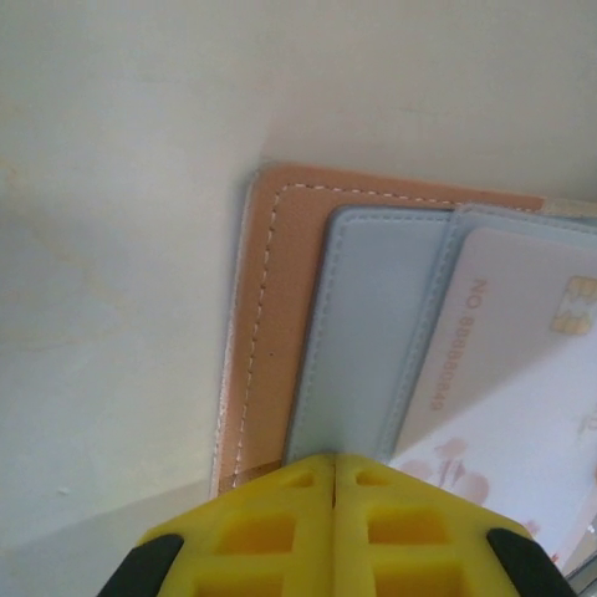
> whats the distance to the white credit card seen at <554, 332> from the gripper fingers
[A] 0.050 m
[B] 0.030 m
A
